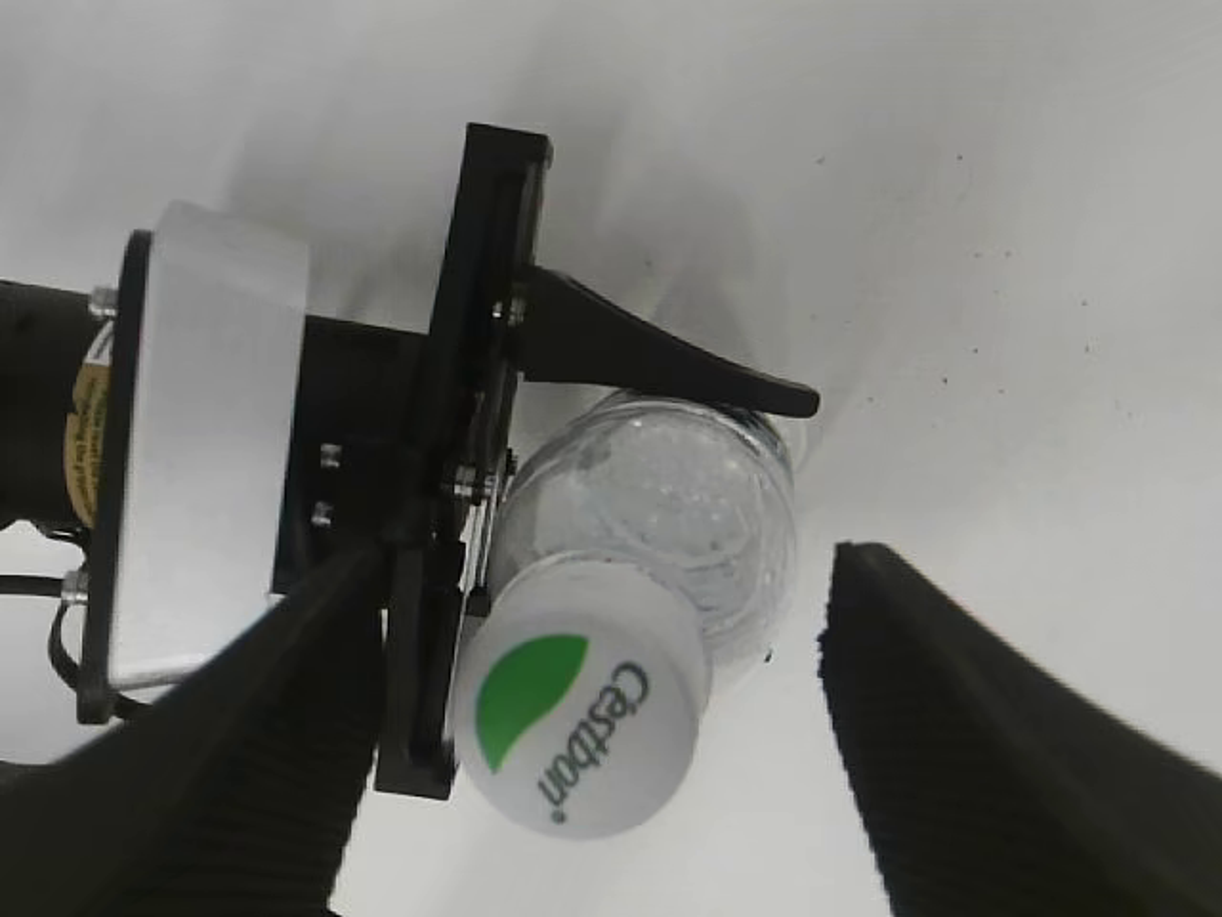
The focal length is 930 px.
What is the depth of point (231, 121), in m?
0.296
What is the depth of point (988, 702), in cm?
8.2
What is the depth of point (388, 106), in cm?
28.6
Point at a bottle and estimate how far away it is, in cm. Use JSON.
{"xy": [566, 749], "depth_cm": 11.6}
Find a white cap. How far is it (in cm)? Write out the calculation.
Pixel: (583, 677)
Edges: (545, 831), (612, 562)
Apparent size = sqrt((612 - 545)^2 + (831 - 562)^2) = 277 px
Actual size: about 3.5 cm
Distance from the camera = focal length * actual size / apparent size = 930 * 3.5 / 277 = 11.8 cm
